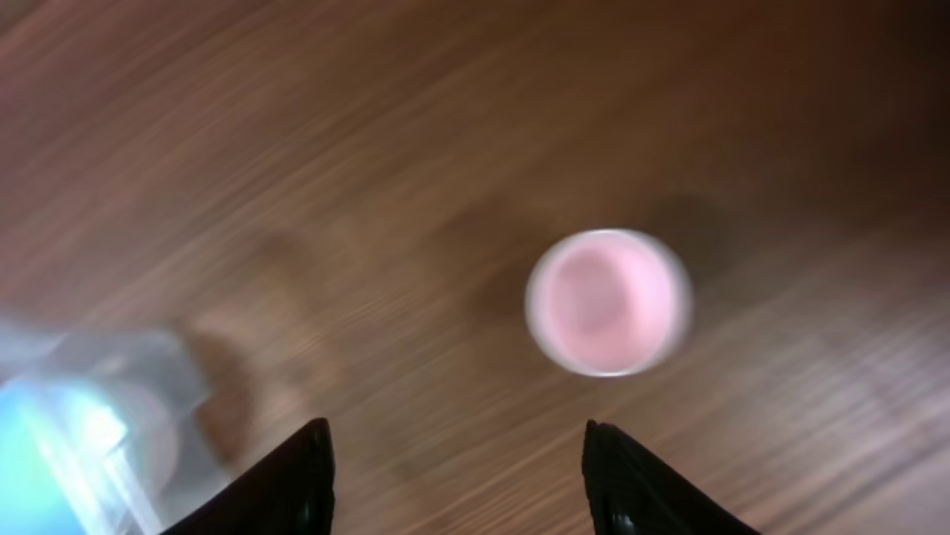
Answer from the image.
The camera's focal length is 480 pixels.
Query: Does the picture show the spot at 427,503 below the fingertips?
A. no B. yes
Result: B.
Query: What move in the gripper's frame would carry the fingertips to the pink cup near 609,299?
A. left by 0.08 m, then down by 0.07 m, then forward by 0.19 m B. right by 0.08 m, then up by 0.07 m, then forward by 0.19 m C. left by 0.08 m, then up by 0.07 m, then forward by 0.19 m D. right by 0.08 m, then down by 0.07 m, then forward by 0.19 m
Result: D.
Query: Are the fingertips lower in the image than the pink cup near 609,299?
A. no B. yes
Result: B.
